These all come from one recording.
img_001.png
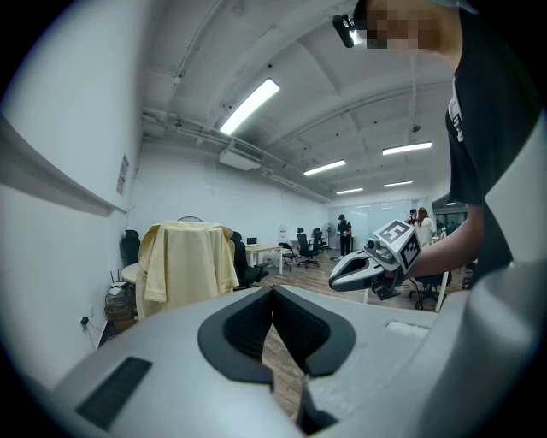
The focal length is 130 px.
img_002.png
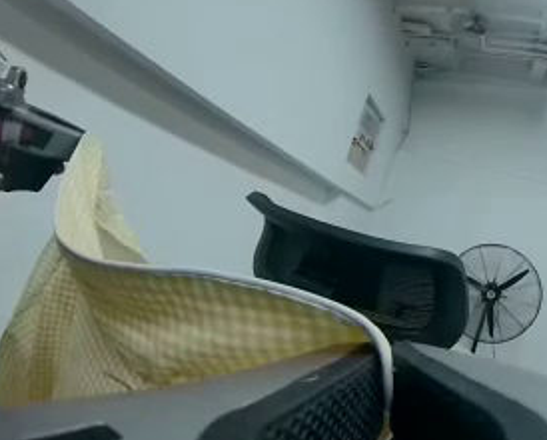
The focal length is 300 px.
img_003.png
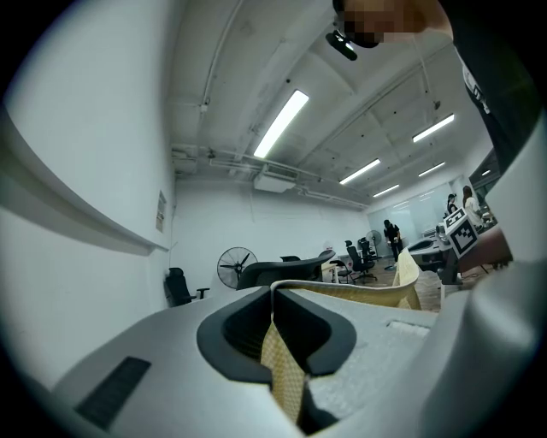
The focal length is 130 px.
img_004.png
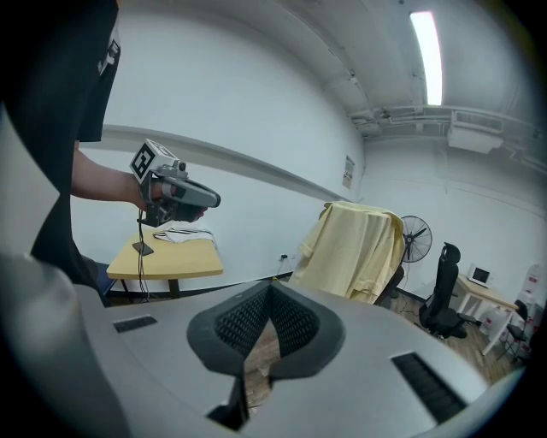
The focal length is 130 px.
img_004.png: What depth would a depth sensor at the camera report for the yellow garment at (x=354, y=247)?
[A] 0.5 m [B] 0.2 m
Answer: A
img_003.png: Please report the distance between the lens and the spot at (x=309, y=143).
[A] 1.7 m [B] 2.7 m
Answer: B
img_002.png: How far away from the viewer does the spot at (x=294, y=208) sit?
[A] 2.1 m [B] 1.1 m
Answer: A
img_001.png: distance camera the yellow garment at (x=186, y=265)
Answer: 0.4 m.
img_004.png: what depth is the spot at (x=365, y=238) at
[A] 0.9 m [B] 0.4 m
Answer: B
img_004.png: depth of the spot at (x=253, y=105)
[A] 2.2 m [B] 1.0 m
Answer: B
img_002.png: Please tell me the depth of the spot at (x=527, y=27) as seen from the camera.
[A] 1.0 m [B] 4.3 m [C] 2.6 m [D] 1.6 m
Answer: D
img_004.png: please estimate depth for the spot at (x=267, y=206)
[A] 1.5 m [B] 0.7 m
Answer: A
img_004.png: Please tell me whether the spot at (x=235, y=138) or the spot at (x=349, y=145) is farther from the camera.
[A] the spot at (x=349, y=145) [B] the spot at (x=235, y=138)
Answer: A
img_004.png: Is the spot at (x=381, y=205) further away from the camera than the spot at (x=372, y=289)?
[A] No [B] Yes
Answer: B
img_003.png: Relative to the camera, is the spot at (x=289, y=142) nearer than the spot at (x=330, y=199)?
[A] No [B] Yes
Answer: B
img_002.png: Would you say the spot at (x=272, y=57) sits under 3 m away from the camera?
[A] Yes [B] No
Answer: A
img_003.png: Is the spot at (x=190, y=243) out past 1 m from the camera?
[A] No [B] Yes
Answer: B
